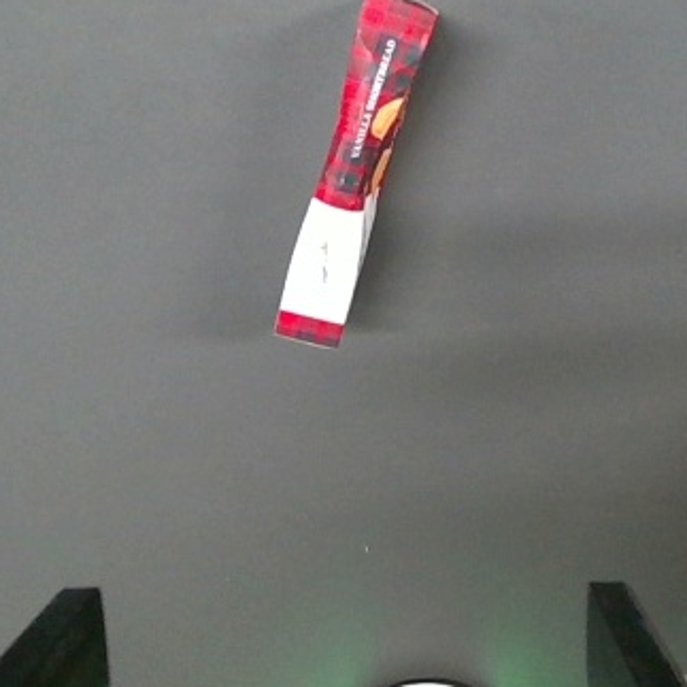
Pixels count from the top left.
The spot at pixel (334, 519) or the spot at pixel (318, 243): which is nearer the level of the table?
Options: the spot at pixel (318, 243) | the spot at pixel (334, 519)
the spot at pixel (334, 519)
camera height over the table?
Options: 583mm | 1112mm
583mm
